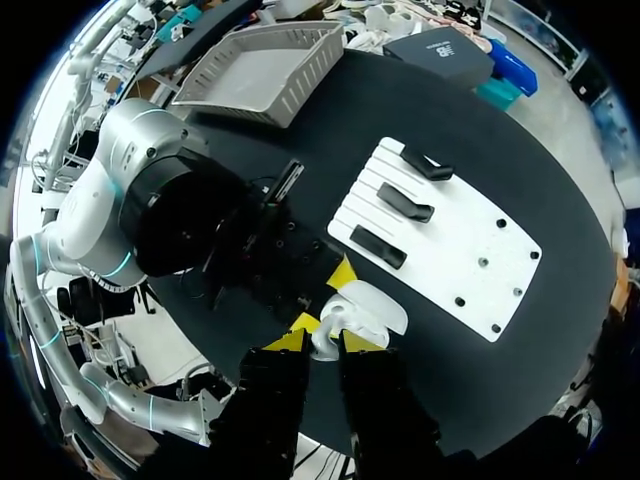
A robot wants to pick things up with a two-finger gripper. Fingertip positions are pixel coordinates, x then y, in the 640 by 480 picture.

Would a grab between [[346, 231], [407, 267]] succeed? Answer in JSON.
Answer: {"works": true}

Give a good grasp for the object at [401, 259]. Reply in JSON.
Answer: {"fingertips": [[368, 261], [387, 232]]}

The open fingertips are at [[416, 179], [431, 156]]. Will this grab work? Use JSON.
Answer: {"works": true}

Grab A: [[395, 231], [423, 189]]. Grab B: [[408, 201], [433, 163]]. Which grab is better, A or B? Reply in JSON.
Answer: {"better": "A", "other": "finger_hits_object"}

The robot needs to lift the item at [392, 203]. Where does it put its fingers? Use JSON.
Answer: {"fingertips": [[394, 220], [411, 191]]}

